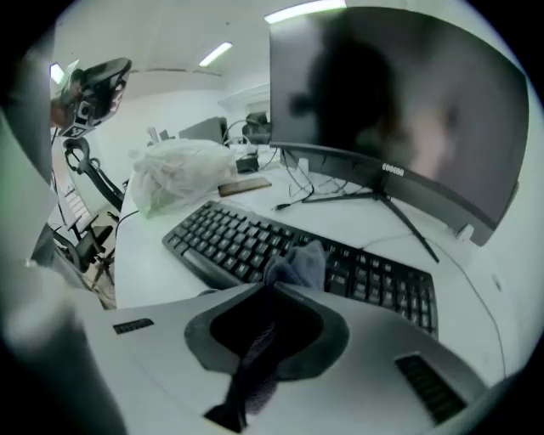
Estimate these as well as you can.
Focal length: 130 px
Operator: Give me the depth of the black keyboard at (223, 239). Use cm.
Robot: 18.7cm
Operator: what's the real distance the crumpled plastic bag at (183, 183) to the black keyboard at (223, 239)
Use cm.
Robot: 21.5cm
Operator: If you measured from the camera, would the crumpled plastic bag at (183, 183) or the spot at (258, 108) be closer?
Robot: the crumpled plastic bag at (183, 183)
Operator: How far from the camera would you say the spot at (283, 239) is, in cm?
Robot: 17.9cm
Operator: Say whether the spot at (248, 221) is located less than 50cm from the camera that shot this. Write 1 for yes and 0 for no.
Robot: 1
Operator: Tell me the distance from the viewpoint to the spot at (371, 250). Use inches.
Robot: 7.0in
